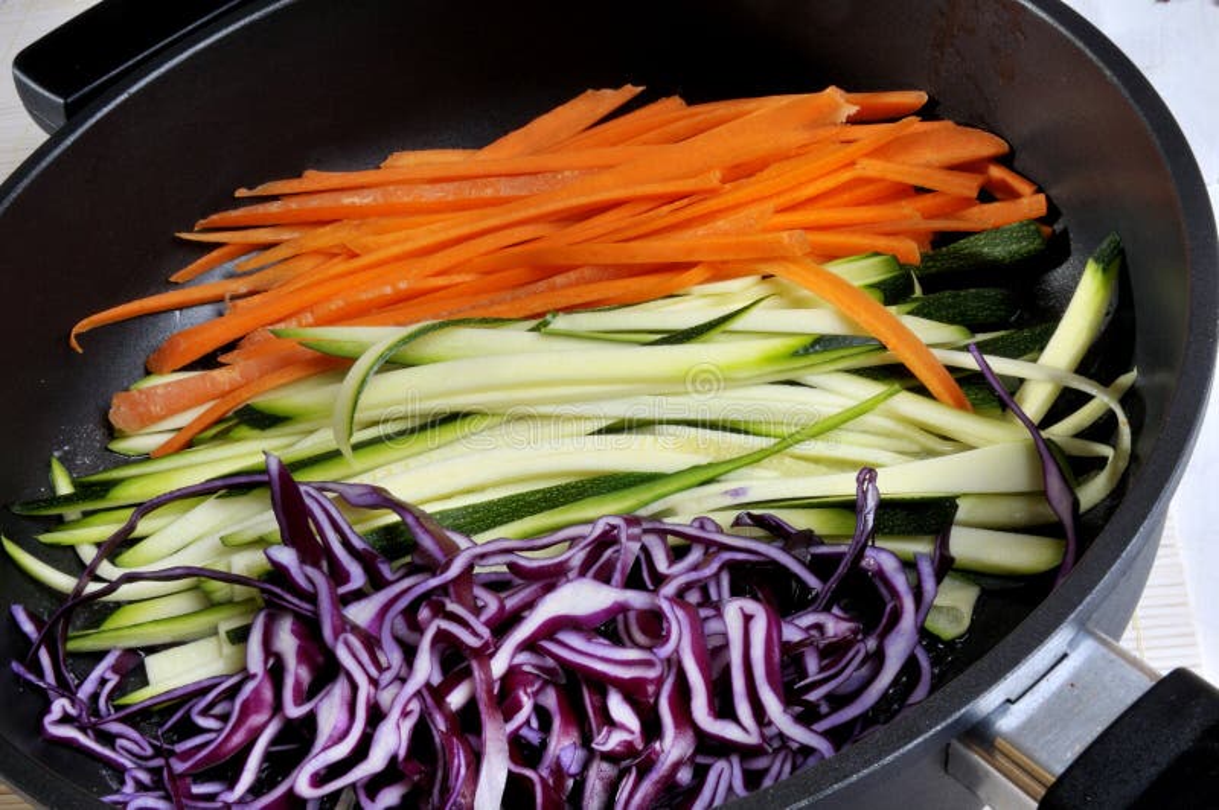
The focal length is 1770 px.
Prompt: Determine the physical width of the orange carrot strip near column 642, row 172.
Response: 0.7 centimeters wide.

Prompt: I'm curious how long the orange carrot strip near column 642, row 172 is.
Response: Probably 10.0 centimeters.

